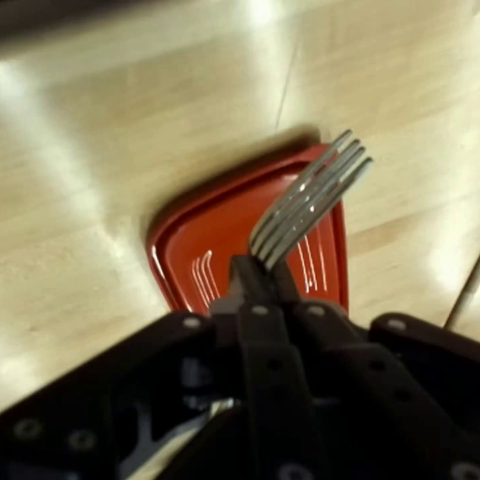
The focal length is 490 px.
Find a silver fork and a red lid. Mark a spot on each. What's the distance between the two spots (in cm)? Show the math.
Silver fork: at (305, 202), depth: about 15.9 cm
Red lid: at (201, 231), depth: about 25.7 cm
Gap in the image plane: about 2.9 cm
Depth gap = 25.7 - 15.9 = 9.8 cm
Total distance = sqrt(gap in the image plane^2 + depth gap^2) = sqrt(2.9^2 + 9.8^2) = 10.2 cm
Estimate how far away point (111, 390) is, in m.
0.10
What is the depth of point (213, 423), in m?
0.09
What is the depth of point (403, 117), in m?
0.27
